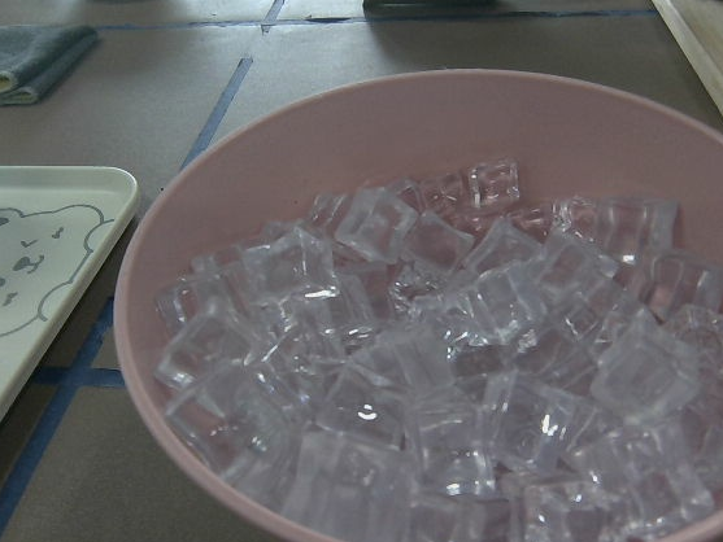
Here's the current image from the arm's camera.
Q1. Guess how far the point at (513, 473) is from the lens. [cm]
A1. 16.2 cm

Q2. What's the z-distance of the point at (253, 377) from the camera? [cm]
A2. 18.1 cm

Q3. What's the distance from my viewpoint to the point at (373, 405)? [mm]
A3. 176 mm

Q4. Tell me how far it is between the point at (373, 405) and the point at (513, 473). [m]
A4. 0.043 m

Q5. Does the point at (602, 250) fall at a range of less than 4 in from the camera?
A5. no

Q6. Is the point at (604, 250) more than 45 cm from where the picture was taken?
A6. no

